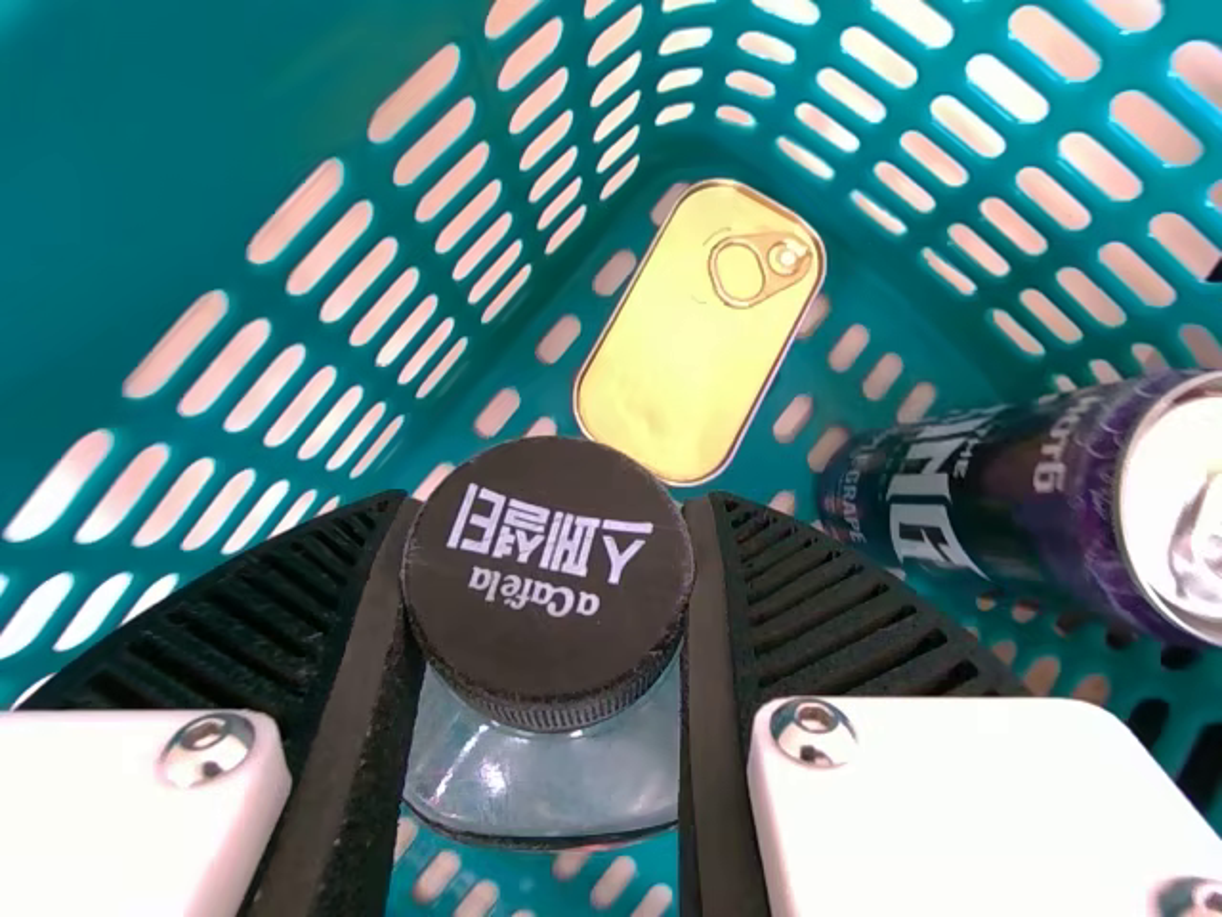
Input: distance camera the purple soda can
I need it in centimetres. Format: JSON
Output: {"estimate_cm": 14.7}
